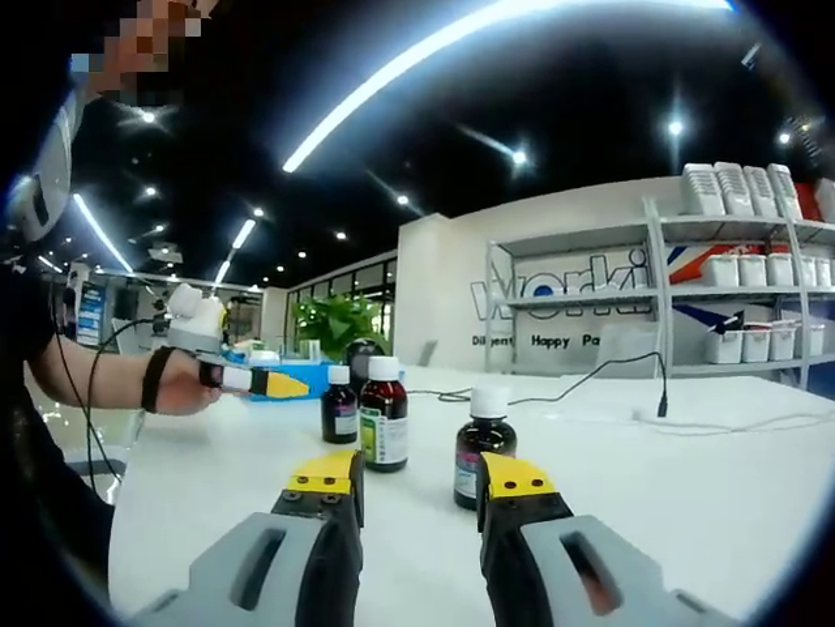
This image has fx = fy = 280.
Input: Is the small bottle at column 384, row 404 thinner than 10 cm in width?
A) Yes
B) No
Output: A
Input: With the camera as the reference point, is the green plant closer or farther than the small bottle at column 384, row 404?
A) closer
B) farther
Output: B
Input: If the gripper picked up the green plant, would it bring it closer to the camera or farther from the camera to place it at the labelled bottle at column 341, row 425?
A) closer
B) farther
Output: A
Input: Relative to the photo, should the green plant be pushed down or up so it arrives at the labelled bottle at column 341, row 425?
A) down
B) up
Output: A
